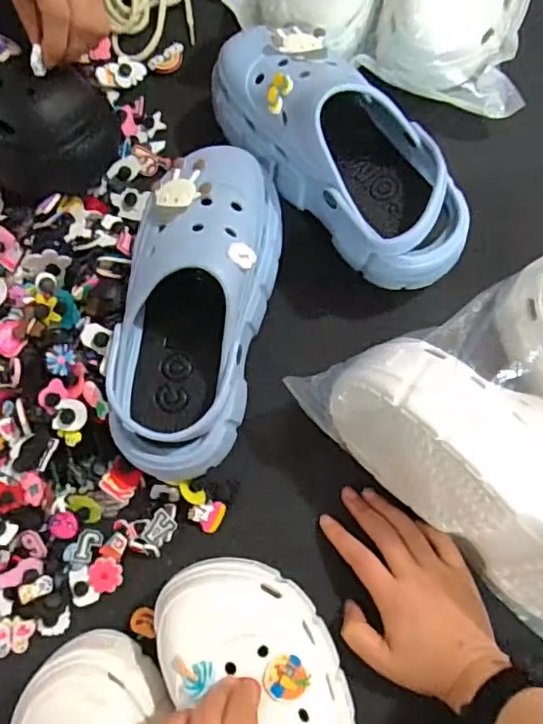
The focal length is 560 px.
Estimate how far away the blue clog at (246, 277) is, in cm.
43.5
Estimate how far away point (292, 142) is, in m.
0.41
